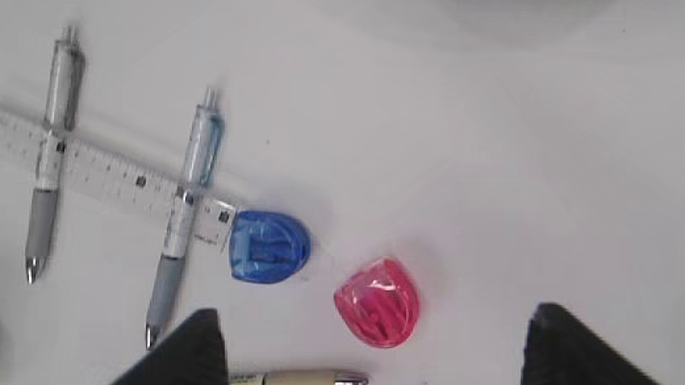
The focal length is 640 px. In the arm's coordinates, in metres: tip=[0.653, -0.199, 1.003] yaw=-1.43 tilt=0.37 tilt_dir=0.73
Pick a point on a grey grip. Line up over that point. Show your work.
Grey grip: pixel (42, 206)
Going straight down, the gripper lands at: (451, 190)
Offset right in the image ≈ -0.226 m
Offset up in the image ≈ -0.012 m
Image right, in the arm's axes = (cos(yaw), sin(yaw)) = (cos(-1.43), sin(-1.43)) = (0.140, -0.990)
Image up, in the arm's axes = (-sin(yaw), cos(yaw)) = (0.990, 0.140)
Move = offset right × image right + offset up × image up = -0.226 × (0.140, -0.990) + (-0.012) × (0.990, 0.140) = (-0.044, 0.222) m
Goal = tip + move = (0.653, -0.199) + (-0.044, 0.222) = (0.609, 0.023) m
Length of the move = √((-0.044)² + 0.222²) = 0.226 m
Lined up to begin with (within 0.02 m)? 0.226 ≥ 0.02, so no
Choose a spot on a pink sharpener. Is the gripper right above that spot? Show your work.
Pink sharpener: pixel (376, 302)
Going straight down, the gripper lands at: (451, 190)
Offset right in the image ≈ -0.035 m
Offset up in the image ≈ -0.055 m
Image right, in the arm's axes = (cos(yaw), sin(yaw)) = (cos(-1.43), sin(-1.43)) = (0.140, -0.990)
Image up, in the arm's axes = (-sin(yaw), cos(yaw)) = (0.990, 0.140)
Move = offset right × image right + offset up × image up = -0.035 × (0.140, -0.990) + (-0.055) × (0.990, 0.140) = (-0.059, 0.027) m
Goal = tip + move = (0.653, -0.199) + (-0.059, 0.027) = (0.594, -0.172) m
Length of the move = √((-0.059)² + 0.027²) = 0.065 m
Lined up (within 0.02 m)? 0.065 ≥ 0.02, so no
